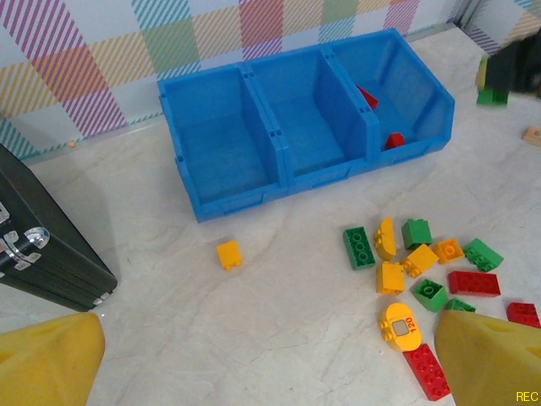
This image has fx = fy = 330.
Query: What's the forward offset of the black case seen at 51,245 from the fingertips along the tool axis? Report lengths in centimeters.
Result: 21.5 cm.
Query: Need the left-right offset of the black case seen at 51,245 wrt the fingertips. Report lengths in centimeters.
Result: Left: 21.9 cm.
